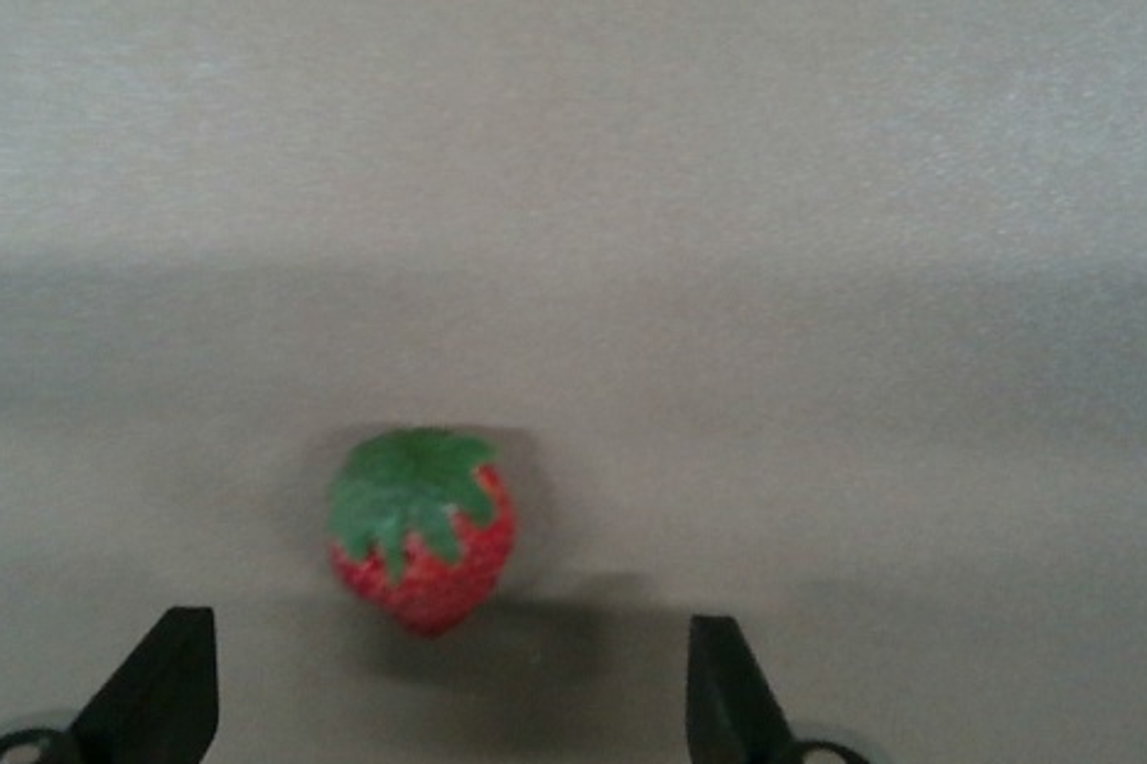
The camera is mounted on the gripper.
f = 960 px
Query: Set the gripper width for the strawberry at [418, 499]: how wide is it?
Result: Best guess: 3.1 cm.
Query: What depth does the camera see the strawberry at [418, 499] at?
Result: I'd say 15.4 cm.
